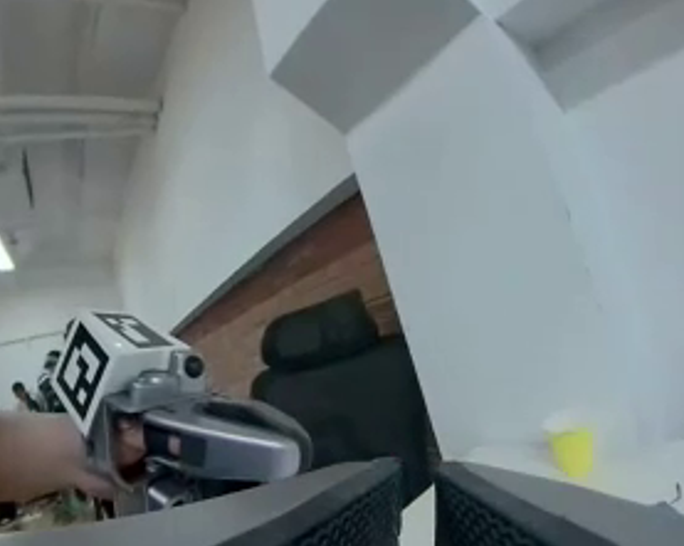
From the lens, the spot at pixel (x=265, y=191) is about 1277 millimeters away.
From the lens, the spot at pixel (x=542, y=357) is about 523 millimeters away.
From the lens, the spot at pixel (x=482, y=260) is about 590 millimeters away.
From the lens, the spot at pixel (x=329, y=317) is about 1013 millimeters away.
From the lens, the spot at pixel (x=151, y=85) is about 2369 millimeters away.
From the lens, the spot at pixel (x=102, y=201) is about 3494 millimeters away.
